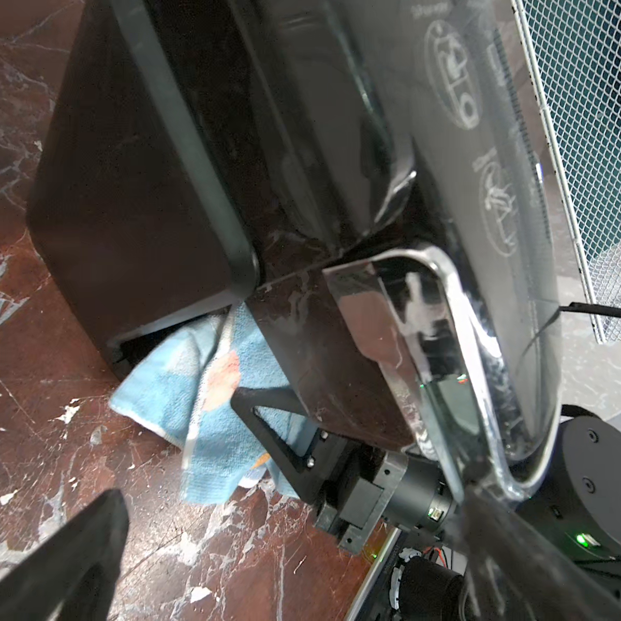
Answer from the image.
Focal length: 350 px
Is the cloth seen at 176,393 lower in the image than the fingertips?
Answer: No.
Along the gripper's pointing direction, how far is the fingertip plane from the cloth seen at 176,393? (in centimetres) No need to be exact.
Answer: 11 centimetres.
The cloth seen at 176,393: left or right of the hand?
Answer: For the cloth seen at 176,393, it's left.
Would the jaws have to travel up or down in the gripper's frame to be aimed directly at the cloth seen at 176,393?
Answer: It's down.
